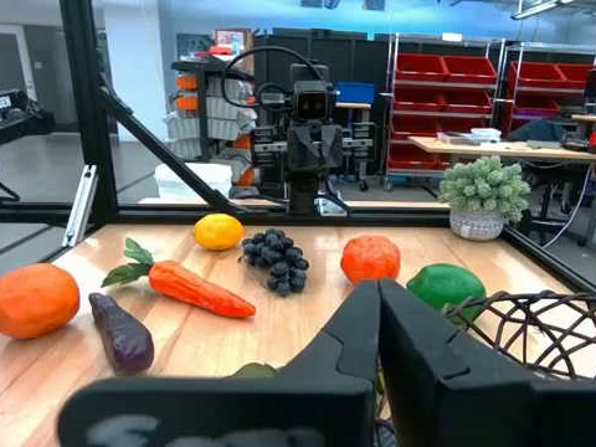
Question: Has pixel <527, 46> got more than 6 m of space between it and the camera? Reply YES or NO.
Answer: NO

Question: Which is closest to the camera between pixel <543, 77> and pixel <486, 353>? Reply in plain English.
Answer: That would be pixel <486, 353>.

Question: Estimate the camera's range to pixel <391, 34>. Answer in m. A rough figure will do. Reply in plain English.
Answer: 4.3 m from the camera.

